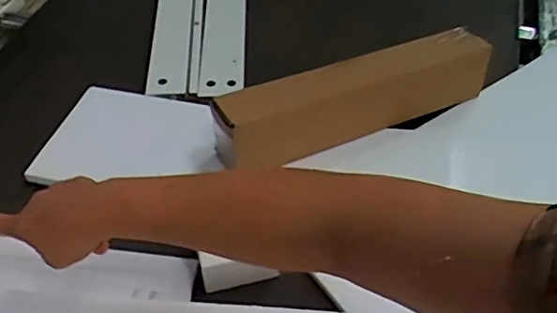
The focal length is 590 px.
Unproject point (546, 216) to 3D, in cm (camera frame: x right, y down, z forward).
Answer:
(13.4, 3.0, 29.8)

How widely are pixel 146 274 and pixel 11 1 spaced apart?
30.74 inches

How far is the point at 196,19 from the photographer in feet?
3.52

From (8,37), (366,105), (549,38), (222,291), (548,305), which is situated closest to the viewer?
(548,305)

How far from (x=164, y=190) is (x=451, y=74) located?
475 millimetres

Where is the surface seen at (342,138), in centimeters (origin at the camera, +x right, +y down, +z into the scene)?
(8.7, -2.5, 80.4)

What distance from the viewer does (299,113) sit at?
0.76 metres

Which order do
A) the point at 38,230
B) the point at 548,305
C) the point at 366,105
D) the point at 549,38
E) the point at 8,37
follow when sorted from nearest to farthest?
1. the point at 548,305
2. the point at 38,230
3. the point at 366,105
4. the point at 549,38
5. the point at 8,37

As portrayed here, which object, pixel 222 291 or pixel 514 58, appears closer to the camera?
pixel 222 291

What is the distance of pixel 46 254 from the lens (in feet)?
1.66

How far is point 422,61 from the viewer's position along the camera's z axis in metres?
0.78

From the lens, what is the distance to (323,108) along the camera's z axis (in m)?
0.77

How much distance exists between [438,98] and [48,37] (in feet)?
2.36

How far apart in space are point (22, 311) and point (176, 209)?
0.25 meters

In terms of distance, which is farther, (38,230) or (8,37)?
(8,37)

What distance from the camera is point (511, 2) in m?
1.05

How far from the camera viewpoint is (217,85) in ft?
3.02

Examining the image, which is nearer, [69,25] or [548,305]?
[548,305]

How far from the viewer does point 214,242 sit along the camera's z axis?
1.425 ft

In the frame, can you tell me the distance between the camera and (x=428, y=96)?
0.80 m

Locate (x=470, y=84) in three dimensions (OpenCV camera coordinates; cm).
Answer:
(26.2, -9.8, 81.4)

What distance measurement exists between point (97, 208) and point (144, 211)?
4.7 cm

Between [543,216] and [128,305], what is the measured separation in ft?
1.34
